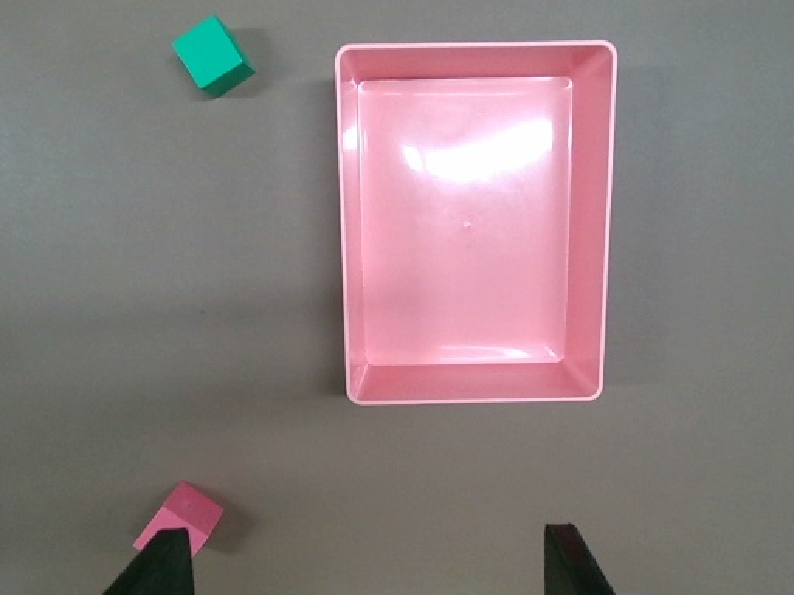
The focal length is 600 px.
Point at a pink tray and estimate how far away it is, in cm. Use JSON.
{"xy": [475, 146], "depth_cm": 61.6}
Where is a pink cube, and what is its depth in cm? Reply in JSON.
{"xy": [189, 510], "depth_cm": 65.6}
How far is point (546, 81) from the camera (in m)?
0.602
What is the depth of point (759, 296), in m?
0.647
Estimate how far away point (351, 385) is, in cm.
56.6
